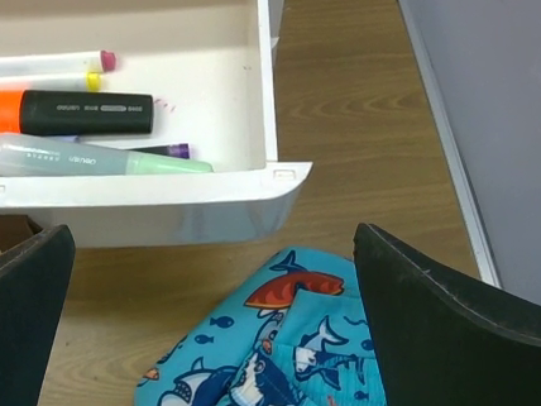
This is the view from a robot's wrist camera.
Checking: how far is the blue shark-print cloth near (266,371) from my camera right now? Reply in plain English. Depth: 35.6 centimeters.
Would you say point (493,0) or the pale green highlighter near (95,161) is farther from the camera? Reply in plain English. That's point (493,0).
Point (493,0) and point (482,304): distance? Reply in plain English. Straight line: 46.3 centimeters.
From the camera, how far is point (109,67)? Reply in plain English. Estimated at 28.9 centimeters.
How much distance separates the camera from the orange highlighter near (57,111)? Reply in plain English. 26.5 centimeters from the camera.
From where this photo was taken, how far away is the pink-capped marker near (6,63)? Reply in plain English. Looks like 27.7 centimeters.
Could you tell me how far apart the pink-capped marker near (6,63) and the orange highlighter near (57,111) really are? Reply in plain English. It comes to 5.1 centimeters.
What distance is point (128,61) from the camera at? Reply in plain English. 29.5 centimeters.
